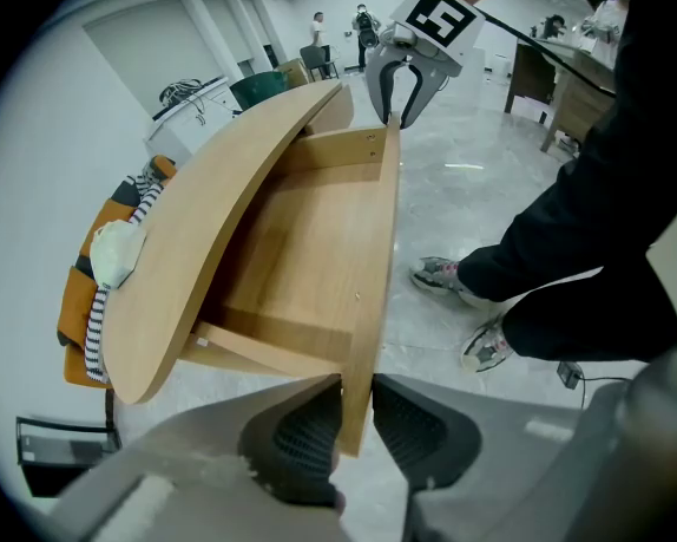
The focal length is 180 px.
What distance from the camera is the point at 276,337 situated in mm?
170

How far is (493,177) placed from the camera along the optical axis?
63.4 centimetres

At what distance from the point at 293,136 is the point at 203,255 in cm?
22.9

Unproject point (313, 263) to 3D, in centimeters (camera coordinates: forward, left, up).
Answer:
(20.1, 2.9, 0.8)

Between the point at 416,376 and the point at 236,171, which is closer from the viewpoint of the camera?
the point at 236,171

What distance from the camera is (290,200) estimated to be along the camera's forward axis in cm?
26.6

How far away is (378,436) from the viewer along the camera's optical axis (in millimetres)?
365

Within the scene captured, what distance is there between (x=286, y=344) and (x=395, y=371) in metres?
0.400

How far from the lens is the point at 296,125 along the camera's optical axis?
0.832 feet

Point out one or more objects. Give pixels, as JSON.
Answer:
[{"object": "orange seat", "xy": [72, 302]}, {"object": "white cushion", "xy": [116, 250]}, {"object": "desk", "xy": [563, 85]}]

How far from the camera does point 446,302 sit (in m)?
0.482

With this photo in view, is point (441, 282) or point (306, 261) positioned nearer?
point (306, 261)

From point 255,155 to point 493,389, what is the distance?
2.466 ft

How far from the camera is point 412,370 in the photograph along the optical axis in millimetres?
426

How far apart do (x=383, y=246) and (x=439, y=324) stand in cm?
46.5

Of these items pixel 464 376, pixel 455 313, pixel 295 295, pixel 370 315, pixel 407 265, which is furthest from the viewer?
pixel 407 265

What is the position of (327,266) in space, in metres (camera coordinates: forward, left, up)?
(0.195, 0.012, 0.005)

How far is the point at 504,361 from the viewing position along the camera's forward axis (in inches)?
13.93
